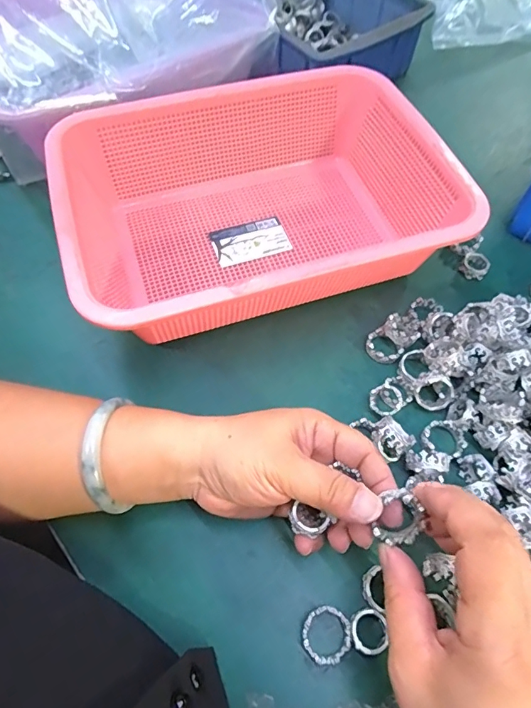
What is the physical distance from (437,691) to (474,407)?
7.25 inches

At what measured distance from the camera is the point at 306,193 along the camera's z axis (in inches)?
17.16

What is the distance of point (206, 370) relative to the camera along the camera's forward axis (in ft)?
1.155

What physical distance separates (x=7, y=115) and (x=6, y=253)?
0.113 m

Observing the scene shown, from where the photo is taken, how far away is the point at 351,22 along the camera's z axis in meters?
0.569

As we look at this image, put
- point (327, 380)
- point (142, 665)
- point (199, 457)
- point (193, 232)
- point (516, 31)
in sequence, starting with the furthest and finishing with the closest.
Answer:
point (516, 31) → point (193, 232) → point (327, 380) → point (199, 457) → point (142, 665)

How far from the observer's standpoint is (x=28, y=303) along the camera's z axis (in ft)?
1.209

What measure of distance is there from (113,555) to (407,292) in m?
0.302

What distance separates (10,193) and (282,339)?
0.304 m

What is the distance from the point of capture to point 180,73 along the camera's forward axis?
16.22 inches

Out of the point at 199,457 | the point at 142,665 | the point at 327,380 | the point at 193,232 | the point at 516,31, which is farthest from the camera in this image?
the point at 516,31

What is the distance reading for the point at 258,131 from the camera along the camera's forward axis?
1.377ft

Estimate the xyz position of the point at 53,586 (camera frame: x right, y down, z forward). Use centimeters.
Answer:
(-10.0, 10.9, 20.8)

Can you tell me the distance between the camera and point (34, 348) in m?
0.352

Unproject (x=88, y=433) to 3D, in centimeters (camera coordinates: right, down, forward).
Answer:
(-10.0, 4.5, 24.9)

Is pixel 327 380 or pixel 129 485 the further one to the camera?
pixel 327 380

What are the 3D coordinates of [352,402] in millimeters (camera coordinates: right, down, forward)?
(65, 36, 332)

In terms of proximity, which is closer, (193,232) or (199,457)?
(199,457)

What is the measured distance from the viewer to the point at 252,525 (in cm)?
28.7

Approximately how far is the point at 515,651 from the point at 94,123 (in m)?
0.428

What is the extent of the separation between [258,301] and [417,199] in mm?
164

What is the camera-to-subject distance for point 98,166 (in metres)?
0.386

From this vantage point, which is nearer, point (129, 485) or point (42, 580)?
point (42, 580)
